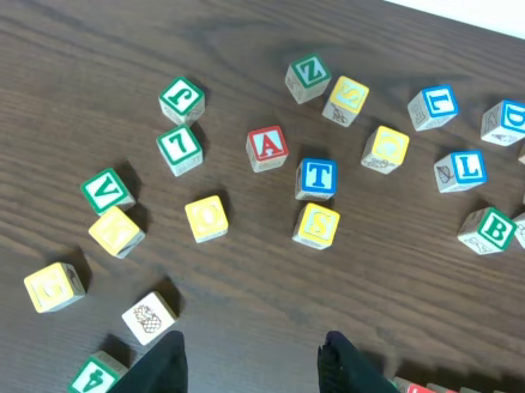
> If the camera were level and pointing due south, would the plain yellowish cube at pixel (118, 234) be toward the west or east?
East
> To tow the green cube at pixel (104, 189) toward the nearer side edge of the picture, do you pull it left?
Yes
